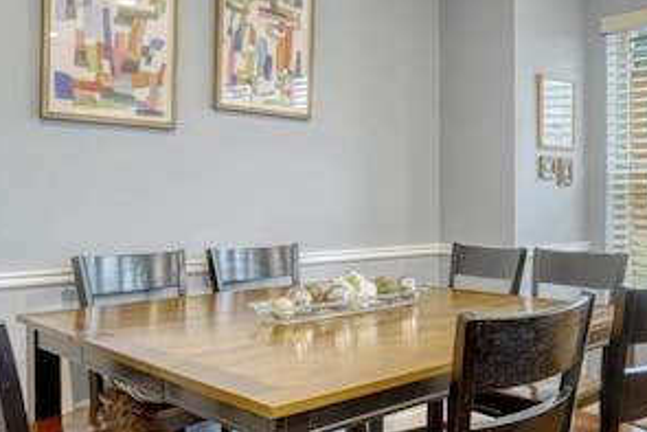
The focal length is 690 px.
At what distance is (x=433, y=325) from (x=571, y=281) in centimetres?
93

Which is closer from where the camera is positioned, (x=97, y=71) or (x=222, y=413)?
(x=222, y=413)

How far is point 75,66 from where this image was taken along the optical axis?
8.43 ft

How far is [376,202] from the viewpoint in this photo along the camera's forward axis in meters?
3.42

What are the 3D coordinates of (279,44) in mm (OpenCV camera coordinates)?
(-170, -741, 3054)

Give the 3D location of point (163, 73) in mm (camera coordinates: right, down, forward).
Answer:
(-581, -539, 2746)

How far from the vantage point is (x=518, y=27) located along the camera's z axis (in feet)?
10.8

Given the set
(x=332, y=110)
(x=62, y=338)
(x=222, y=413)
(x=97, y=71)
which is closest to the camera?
(x=222, y=413)

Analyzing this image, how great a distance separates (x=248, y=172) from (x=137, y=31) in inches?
27.2

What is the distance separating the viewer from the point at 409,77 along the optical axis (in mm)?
3533

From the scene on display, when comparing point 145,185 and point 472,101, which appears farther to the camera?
point 472,101

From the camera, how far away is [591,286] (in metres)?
2.40

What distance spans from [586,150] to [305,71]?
5.49 ft

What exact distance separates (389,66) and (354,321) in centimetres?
187

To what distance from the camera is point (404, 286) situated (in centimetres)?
226

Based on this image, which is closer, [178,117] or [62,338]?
[62,338]

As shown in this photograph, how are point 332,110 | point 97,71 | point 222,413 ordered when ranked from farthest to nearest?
point 332,110 → point 97,71 → point 222,413

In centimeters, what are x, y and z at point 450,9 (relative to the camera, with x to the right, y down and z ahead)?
(68, -110, 358)

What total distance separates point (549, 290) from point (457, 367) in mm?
2479

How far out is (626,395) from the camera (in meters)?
1.47

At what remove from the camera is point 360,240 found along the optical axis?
3.36 m

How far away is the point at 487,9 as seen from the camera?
338 cm

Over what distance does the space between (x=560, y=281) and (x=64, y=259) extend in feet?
5.81
